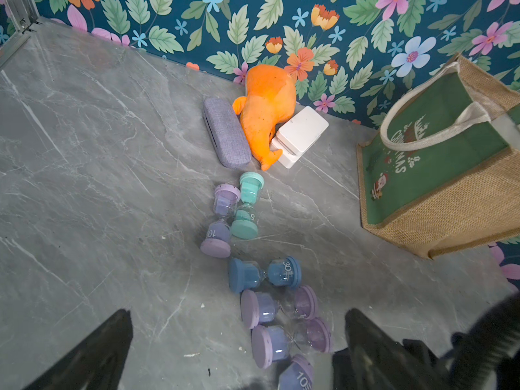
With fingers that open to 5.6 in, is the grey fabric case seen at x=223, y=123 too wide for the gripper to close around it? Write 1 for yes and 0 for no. 0
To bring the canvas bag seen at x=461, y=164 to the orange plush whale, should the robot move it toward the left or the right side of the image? Left.
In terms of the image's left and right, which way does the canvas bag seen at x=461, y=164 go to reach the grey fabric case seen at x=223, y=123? Left.
